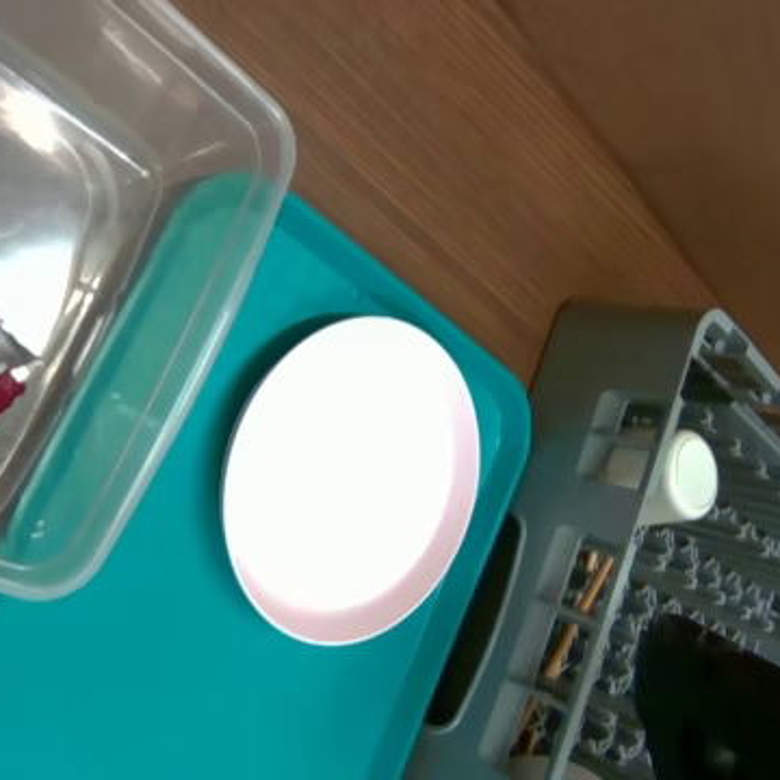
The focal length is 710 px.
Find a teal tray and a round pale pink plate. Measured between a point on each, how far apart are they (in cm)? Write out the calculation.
Teal tray: pixel (139, 681), depth ≈ 35.3 cm
Round pale pink plate: pixel (352, 469), depth ≈ 41.6 cm
Offset in the image plane ≈ 15.0 cm
Depth offset = 41.6 - 35.3 = 6.3 cm
Straight-line distance = sqrt(offset in the image plane^2 + depth offset^2) = sqrt(15.0^2 + 6.3^2) = 16.3 cm
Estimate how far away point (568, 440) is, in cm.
48.0
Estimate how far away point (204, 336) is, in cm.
24.2
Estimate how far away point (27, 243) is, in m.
0.300
